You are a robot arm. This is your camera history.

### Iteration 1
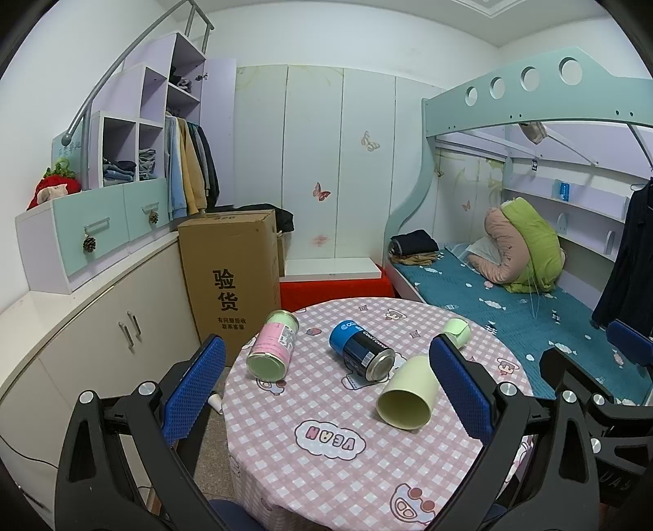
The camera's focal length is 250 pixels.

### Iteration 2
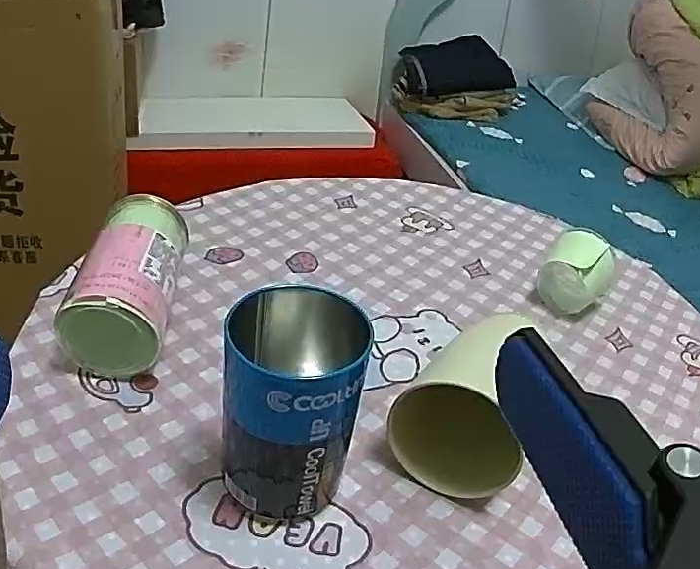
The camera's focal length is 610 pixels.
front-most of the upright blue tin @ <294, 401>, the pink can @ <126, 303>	upright blue tin
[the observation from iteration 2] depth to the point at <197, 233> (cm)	53.6
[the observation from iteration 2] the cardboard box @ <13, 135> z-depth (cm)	98.5
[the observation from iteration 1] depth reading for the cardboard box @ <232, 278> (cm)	114.0
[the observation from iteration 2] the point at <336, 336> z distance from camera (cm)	28.8
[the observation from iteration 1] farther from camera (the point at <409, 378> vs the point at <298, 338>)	point at <298, 338>
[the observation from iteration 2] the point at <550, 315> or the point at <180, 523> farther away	point at <550, 315>
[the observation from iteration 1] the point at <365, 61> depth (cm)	141.0
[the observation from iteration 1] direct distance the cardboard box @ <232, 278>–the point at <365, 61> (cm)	176.6
